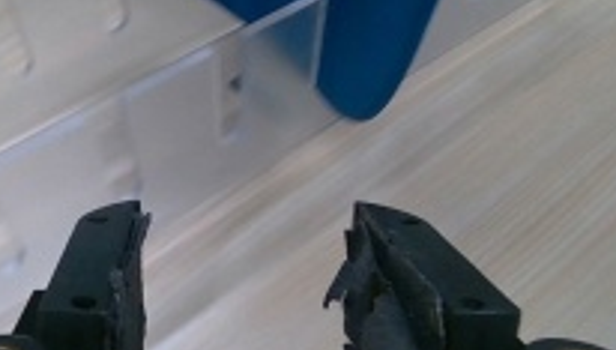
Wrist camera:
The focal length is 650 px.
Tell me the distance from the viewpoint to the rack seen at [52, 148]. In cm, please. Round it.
15 cm
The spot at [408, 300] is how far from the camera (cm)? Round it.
9 cm
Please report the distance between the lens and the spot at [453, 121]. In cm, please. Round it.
26 cm
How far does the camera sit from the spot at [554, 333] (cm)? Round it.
21 cm
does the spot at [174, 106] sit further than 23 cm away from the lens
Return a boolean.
False
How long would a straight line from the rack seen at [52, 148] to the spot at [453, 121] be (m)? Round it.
0.16 m
